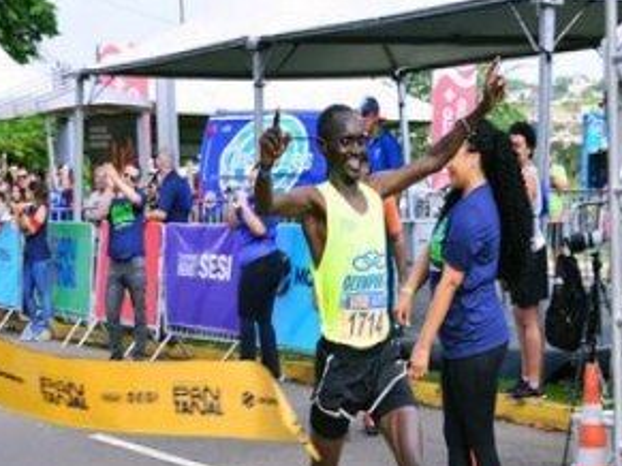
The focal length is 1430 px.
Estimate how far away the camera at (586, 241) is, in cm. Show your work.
Opposite edges: (562, 246), (604, 236)
Actual size ≈ 32.7 cm
Size in pixels = √((604 − 562)² + (246 − 236)²) = 43 px
Depth = focal length × actual size / size in pixels = 1430 × 32.7 / 43 = 1087.5 cm
